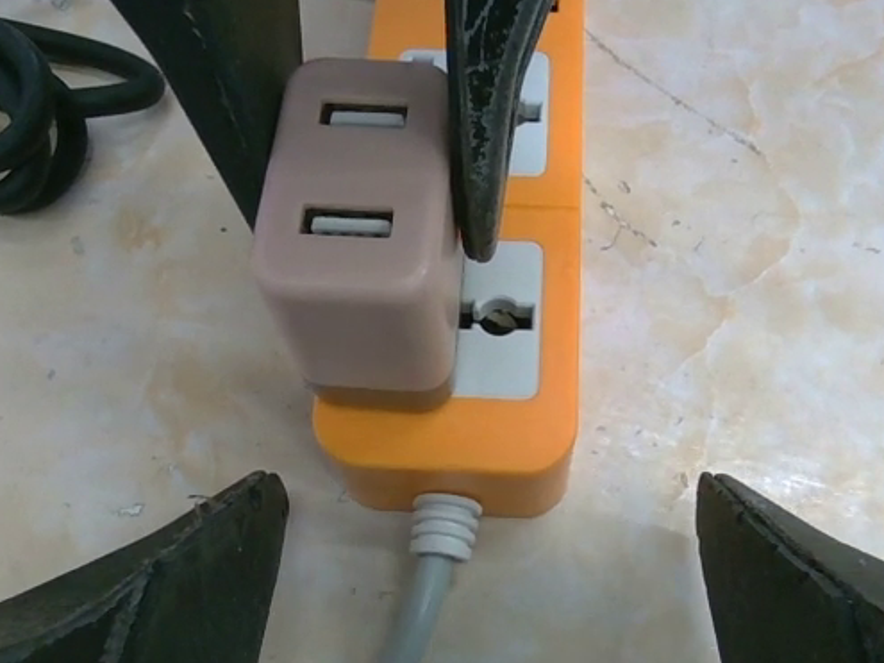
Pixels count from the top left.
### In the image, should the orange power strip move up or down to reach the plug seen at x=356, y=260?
up

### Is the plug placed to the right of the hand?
no

